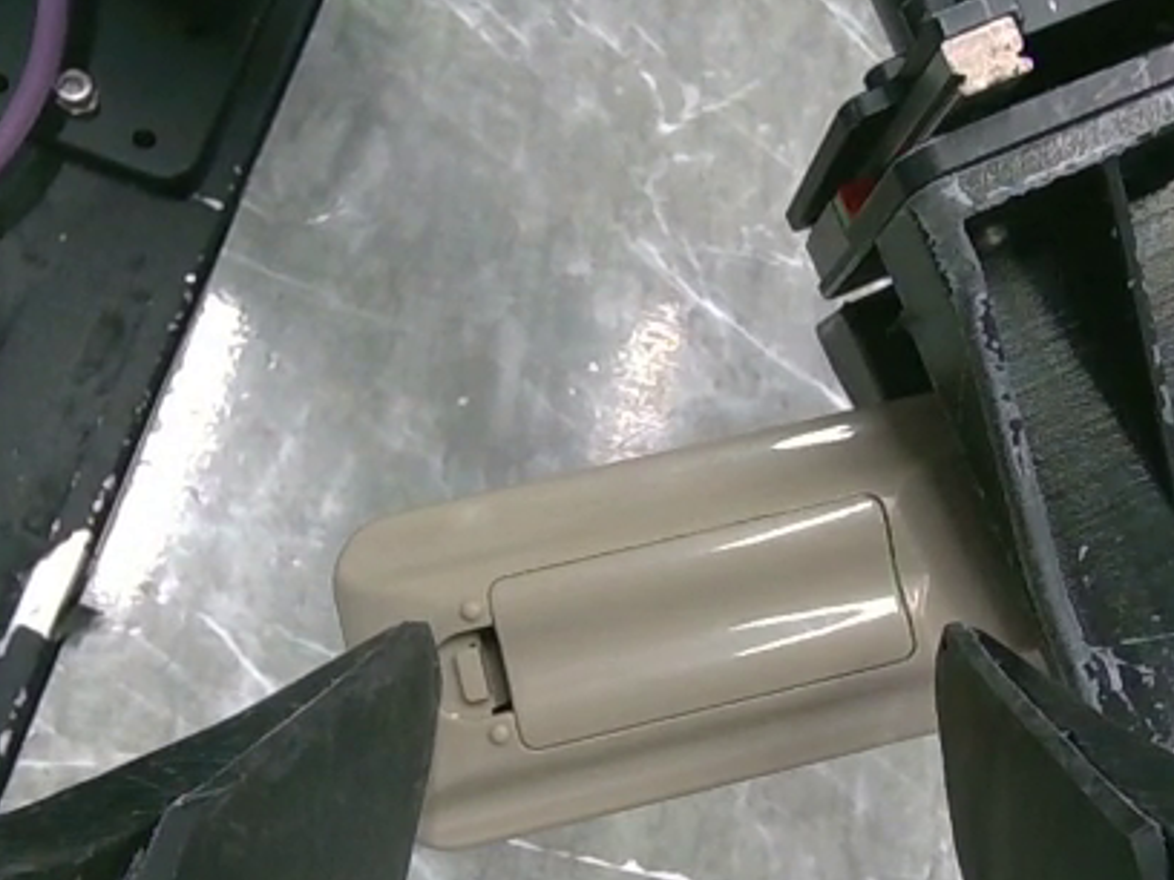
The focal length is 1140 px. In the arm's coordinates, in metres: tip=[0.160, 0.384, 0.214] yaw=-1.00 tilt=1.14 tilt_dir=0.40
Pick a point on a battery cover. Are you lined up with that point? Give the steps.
Battery cover: at (700, 619)
Where the gripper would land, going straight down: (668, 661)
Error right in the image ≈ 0.004 m
Error up in the image ≈ 0.007 m
Image right, in the arm's axes = (cos(yaw), sin(yaw)) = (cos(-1.00), sin(-1.00)) = (0.540, -0.841)
Image up, in the arm's axes = (-sin(yaw), cos(yaw)) = (0.841, 0.540)
Move = error right × image right + error up × image up = 0.004 × (0.540, -0.841) + 0.007 × (0.841, 0.540) = (0.008, 0.000) m
New position = tip + move = (0.160, 0.384) + (0.008, 0.000) = (0.168, 0.384) m
Distance to move = √(0.008² + 0.000²) = 0.008 m
Lined up (within 0.02 m)? 0.008 < 0.02, so yes
